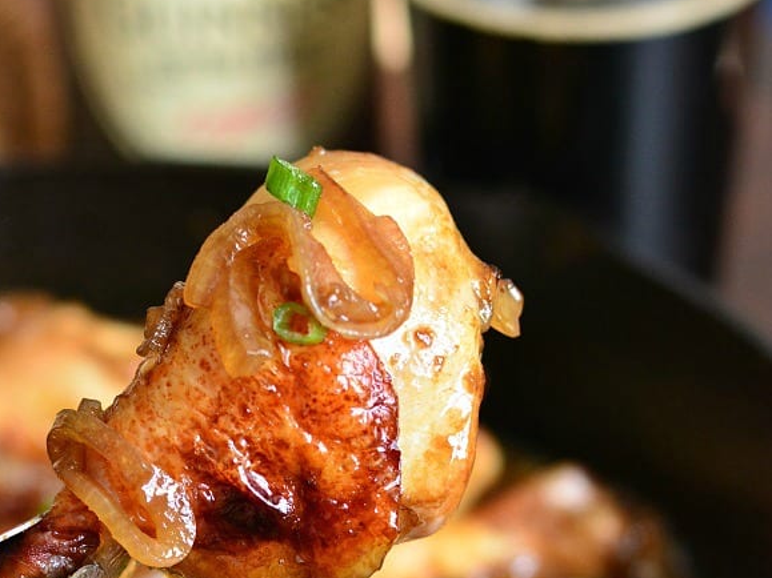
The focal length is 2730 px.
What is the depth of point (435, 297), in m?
0.37
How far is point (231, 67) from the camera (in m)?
0.61
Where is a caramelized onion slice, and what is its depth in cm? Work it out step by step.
Pixel: (312, 265)
Opposite edges: (184, 296), (408, 253)
Apparent span = √((408 − 184)² + (296 − 253)²) = 228 px
True span ≈ 3.1 cm
Depth = focal length × true span / apparent span = 2730 × 3.1 / 228 = 37.1 cm
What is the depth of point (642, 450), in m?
0.54
